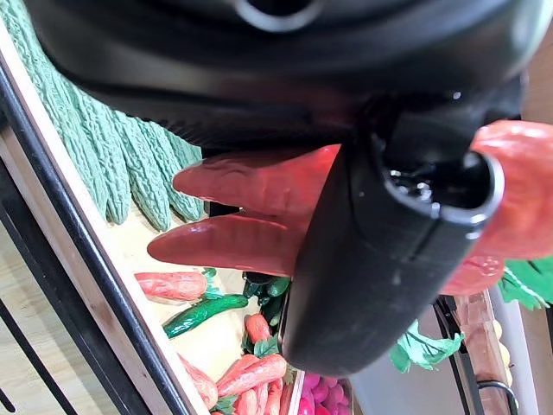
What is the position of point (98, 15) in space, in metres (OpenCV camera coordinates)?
(-0.027, -0.029, 0.038)

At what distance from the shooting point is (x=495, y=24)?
1.43 inches

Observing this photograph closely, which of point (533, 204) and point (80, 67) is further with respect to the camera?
point (533, 204)

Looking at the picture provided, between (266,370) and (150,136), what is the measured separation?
0.422 metres

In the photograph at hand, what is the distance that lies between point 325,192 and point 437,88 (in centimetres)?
3.0

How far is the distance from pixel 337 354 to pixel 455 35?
7.6 cm

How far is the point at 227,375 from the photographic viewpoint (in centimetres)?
38.8

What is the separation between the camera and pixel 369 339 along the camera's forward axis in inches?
2.69

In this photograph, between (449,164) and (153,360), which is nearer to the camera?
(449,164)

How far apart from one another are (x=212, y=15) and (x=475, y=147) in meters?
0.074

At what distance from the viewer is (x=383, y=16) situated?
0.036 meters

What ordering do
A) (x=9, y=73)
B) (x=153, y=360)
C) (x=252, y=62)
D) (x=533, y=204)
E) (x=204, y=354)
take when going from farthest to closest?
(x=204, y=354)
(x=153, y=360)
(x=9, y=73)
(x=533, y=204)
(x=252, y=62)

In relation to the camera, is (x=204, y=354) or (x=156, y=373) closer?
(x=156, y=373)

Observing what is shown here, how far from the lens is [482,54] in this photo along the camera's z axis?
39mm

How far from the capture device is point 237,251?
92 mm

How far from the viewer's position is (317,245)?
66 millimetres

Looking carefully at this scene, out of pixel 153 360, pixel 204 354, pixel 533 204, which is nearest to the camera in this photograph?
pixel 533 204

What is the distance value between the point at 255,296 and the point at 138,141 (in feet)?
1.252

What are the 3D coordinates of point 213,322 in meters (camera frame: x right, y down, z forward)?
(-0.124, 0.180, 0.437)

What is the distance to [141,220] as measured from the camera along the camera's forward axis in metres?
0.366

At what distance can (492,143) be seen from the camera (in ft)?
0.244

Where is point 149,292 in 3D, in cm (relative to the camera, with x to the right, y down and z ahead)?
(-18.1, 10.1, 34.3)

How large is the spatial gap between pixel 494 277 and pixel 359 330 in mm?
58
